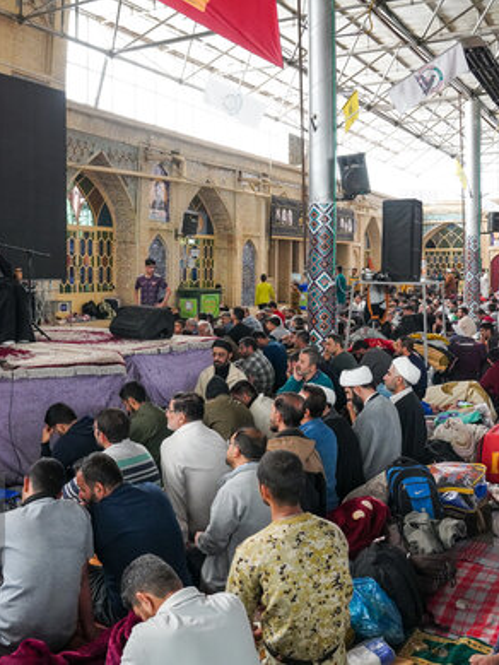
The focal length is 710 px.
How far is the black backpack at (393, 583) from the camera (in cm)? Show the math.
Opposite edges: (360, 552), (424, 619)
True size ≈ 37.6 cm
Size in the image = √((424 − 360)² + (619 − 552)²) = 93 px
Distance = focal length × true size / size in the image = 710 × 37.6 / 93 = 287.1 cm
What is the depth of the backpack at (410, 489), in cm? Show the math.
Opposite edges: (401, 459), (401, 520)
True size ≈ 30.7 cm
Size in the image = 520 − 459 = 61 px
Distance = focal length × true size / size in the image = 710 × 30.7 / 61 = 357.3 cm
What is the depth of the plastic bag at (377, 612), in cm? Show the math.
Opposite edges: (368, 576), (368, 639)
True size ≈ 24.5 cm
Size in the image = 639 − 576 = 63 px
Distance = focal length × true size / size in the image = 710 × 24.5 / 63 = 276.1 cm
